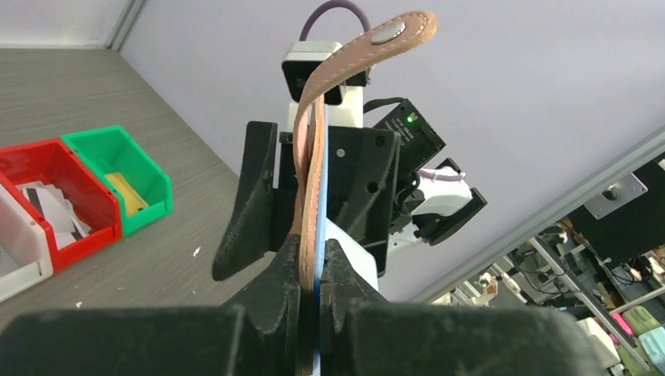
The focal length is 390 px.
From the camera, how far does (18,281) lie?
1.511ft

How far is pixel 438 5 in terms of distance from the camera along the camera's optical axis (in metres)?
0.777

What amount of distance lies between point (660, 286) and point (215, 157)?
15.990 ft

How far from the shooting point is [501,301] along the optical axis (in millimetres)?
1454

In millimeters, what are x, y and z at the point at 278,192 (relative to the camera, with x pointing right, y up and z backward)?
(-42, -4, -297)

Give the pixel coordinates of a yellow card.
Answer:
[127,190]

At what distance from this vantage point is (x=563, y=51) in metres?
0.741

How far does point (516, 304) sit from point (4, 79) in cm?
159.3

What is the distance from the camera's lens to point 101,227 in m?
0.605

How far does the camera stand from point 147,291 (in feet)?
1.999

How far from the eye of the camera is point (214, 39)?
92.6cm

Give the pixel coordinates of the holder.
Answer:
[310,154]

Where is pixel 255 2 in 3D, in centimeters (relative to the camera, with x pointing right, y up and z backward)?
(-17.4, 41.8, -87.3)

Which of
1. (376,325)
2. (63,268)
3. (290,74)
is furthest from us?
(63,268)

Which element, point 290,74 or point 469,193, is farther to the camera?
point 469,193

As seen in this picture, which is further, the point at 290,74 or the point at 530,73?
the point at 530,73

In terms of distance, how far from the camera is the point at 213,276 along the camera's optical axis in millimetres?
233

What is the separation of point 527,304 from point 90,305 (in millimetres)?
1327

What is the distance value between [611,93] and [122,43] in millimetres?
1109
